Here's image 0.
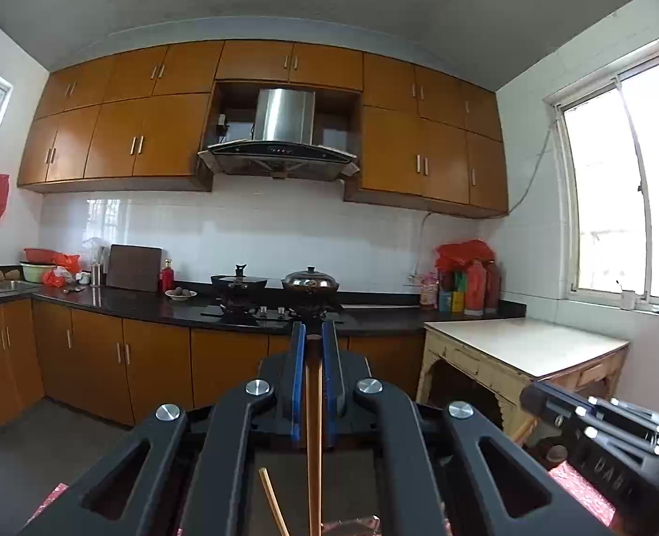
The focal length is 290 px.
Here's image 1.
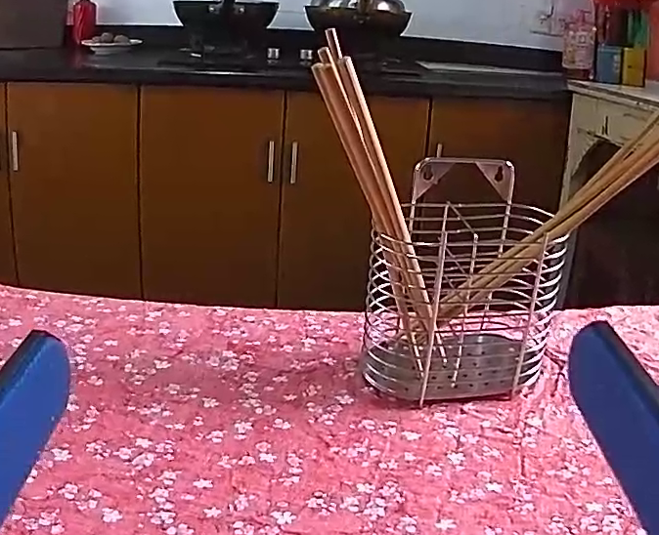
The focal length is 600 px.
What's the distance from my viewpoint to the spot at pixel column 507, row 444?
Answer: I'd say 0.39 m.
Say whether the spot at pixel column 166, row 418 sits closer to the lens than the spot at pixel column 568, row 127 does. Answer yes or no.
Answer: Yes.
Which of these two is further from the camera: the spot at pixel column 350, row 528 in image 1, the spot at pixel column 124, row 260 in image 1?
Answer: That would be the spot at pixel column 124, row 260 in image 1.
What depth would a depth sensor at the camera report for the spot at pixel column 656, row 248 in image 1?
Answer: That's 1.27 m.
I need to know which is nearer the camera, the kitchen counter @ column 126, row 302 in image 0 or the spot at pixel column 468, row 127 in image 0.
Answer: The kitchen counter @ column 126, row 302 in image 0, it seems.
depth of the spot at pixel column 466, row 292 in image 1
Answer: Approximately 0.46 m.
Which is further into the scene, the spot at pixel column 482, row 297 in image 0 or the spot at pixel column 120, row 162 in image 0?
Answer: Farther: the spot at pixel column 482, row 297 in image 0
